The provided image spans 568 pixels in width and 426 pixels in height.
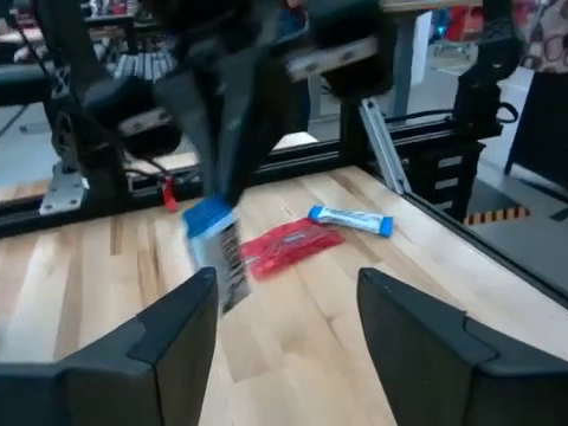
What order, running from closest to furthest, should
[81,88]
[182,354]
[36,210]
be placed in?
1. [182,354]
2. [81,88]
3. [36,210]

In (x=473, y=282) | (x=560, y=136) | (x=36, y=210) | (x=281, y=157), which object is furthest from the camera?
(x=560, y=136)

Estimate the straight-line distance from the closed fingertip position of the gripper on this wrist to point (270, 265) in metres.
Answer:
0.279

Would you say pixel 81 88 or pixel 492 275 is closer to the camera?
pixel 492 275

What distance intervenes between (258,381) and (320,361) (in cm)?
4.8

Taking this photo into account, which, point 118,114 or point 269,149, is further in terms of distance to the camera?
point 118,114

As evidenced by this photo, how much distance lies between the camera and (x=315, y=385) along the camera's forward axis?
0.885 ft

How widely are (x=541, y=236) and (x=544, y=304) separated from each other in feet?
6.168

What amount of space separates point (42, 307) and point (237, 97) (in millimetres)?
289

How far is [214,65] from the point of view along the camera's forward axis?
21.4 cm

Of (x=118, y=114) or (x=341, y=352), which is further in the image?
(x=341, y=352)

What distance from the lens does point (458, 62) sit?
491.8 centimetres

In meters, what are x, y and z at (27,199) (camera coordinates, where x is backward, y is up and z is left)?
(-0.491, 0.019, 0.347)

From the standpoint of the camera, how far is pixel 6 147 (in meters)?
3.169

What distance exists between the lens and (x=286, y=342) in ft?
0.993

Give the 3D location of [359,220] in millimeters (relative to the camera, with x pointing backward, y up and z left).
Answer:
(-437, -9, -83)

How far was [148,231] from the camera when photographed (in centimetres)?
45.1

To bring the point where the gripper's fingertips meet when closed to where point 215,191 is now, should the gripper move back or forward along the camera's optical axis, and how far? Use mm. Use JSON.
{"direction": "forward", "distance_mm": 77}

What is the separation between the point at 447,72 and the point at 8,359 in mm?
4944

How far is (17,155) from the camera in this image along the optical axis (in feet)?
9.794

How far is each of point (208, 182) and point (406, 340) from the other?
0.133m

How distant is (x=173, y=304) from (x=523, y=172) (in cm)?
286.7

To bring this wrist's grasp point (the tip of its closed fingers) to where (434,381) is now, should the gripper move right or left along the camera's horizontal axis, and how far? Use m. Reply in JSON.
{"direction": "right", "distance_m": 0.026}

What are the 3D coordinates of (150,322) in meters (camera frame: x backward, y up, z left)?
(-0.070, -0.021, 0.025)

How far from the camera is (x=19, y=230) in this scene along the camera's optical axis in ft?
1.471

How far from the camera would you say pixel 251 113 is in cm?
19.8

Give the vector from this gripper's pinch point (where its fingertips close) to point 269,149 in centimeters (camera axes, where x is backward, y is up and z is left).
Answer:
(-10.8, 5.6, 1.0)
